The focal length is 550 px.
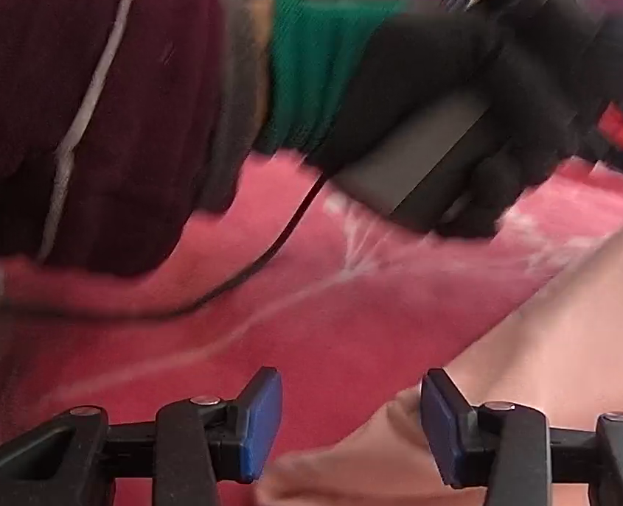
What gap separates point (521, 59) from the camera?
197 millimetres

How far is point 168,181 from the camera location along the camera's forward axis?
17.1 cm

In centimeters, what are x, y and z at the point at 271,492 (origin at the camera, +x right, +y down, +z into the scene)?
(-1.2, 6.9, 14.8)

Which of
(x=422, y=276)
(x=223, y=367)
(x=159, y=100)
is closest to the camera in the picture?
(x=159, y=100)

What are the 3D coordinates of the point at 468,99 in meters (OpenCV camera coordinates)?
(0.061, -0.061, 0.204)

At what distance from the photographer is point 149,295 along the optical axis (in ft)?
0.750

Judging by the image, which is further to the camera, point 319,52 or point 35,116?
point 319,52

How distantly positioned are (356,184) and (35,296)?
14.4cm

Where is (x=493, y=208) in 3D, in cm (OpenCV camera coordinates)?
(7.4, -1.9, 21.7)

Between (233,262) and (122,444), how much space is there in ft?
0.585

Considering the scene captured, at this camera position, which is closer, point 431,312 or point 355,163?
point 355,163

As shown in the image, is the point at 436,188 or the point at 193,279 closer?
the point at 436,188

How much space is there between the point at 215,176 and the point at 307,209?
129mm

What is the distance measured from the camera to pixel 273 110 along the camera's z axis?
7.97 inches

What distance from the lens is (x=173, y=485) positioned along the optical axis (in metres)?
0.068

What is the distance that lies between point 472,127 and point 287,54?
0.077 metres

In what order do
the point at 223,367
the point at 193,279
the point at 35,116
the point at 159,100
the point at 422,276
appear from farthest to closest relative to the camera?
the point at 422,276
the point at 193,279
the point at 223,367
the point at 159,100
the point at 35,116

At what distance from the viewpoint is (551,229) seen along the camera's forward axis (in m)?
0.347

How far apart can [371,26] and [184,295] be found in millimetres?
134

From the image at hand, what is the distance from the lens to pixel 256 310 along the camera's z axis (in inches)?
9.06

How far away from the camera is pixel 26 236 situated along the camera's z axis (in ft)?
0.532

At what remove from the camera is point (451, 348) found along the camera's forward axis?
0.223 metres

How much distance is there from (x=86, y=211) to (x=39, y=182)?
0.018 m
